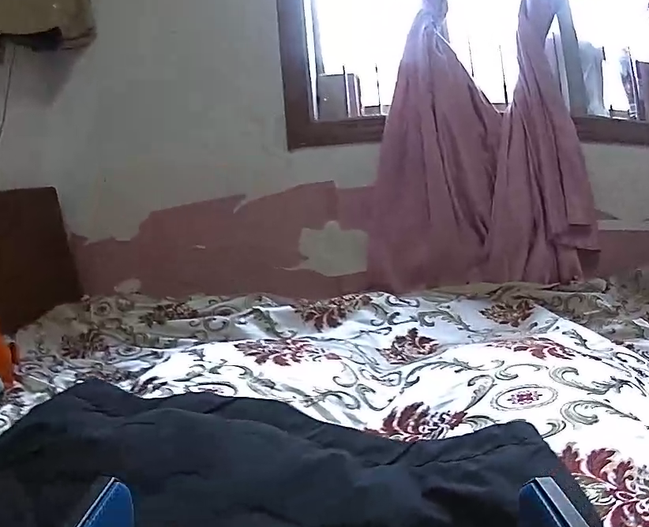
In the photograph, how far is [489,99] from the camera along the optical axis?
1.355 m

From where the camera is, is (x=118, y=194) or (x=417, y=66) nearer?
(x=417, y=66)

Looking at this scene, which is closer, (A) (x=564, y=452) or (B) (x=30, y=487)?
(B) (x=30, y=487)

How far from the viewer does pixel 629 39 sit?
1.262 metres

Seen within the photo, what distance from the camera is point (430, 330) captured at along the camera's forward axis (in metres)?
1.038

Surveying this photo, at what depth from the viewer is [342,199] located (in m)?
1.468

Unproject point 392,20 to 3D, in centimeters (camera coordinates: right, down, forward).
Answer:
(21.1, -78.3, 140.7)

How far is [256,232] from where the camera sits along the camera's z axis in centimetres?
153.3

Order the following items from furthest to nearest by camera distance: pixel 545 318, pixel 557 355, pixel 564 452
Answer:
pixel 545 318
pixel 557 355
pixel 564 452

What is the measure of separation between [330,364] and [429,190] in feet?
2.417

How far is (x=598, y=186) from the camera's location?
1297 millimetres

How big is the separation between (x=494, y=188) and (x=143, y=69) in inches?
47.61

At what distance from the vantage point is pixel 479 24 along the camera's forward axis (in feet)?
4.408

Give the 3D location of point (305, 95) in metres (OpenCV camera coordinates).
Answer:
(-0.058, -0.522, 1.446)

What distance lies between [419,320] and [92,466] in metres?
0.868

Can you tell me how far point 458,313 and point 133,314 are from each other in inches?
35.36

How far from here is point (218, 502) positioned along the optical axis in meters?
0.267

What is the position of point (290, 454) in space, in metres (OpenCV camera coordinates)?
(-0.024, 0.133, 0.320)

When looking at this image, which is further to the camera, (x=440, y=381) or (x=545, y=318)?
(x=545, y=318)

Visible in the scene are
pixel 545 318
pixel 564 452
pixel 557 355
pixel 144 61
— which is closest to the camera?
pixel 564 452

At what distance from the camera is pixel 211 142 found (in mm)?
1520

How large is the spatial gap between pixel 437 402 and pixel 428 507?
1.224 ft

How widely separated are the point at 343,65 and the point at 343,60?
0.019 m
